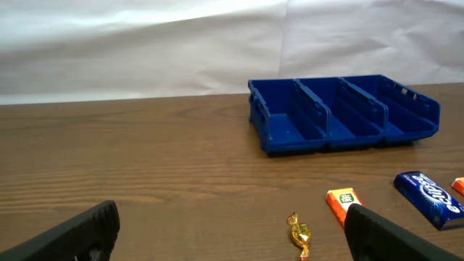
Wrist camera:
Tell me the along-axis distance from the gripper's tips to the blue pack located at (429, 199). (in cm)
16.3

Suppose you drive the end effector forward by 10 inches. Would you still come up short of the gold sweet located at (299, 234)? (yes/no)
no

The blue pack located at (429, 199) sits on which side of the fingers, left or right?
right

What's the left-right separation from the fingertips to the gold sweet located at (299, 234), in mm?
right 73

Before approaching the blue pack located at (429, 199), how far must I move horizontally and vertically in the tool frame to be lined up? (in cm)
right 23.8, down 12.7

